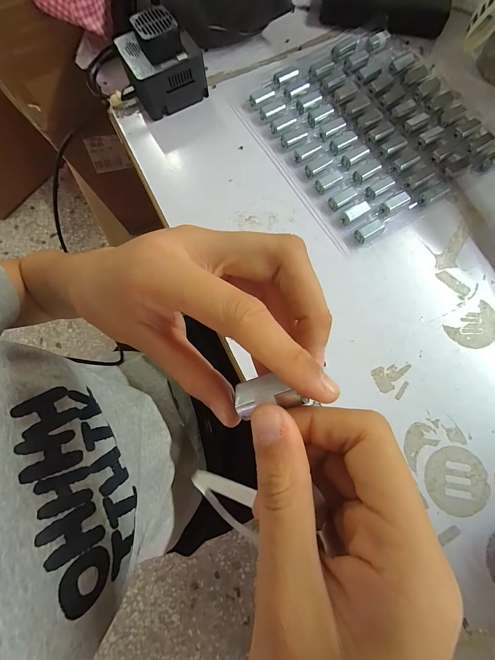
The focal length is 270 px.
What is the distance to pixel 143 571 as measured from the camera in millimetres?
849

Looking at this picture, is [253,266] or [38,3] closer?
[253,266]

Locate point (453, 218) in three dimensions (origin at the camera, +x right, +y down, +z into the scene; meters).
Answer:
(0.222, -0.119, 0.291)

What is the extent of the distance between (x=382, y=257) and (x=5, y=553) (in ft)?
1.207

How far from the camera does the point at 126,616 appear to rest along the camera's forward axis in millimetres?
825

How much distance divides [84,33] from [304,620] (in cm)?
55.4

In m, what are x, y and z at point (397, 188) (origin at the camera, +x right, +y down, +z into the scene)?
(0.163, -0.152, 0.294)

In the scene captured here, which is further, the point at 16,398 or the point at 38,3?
the point at 38,3

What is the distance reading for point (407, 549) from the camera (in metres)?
0.068

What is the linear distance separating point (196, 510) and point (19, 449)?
27.2 centimetres

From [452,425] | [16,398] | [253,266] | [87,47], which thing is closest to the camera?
[253,266]

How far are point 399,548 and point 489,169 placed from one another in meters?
0.400

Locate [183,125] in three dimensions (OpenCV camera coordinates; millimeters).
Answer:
(-78, -252, 344)

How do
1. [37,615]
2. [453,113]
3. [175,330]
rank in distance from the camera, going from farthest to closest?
1. [453,113]
2. [37,615]
3. [175,330]

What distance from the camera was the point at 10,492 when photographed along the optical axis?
0.581ft

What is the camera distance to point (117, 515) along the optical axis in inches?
8.43

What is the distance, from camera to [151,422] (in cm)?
33.8

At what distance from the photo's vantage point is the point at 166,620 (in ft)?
2.694

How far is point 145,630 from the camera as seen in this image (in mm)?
819

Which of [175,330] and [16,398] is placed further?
[16,398]

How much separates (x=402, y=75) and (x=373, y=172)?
0.145 metres

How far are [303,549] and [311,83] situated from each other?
1.472 feet

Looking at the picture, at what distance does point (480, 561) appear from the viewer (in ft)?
0.707
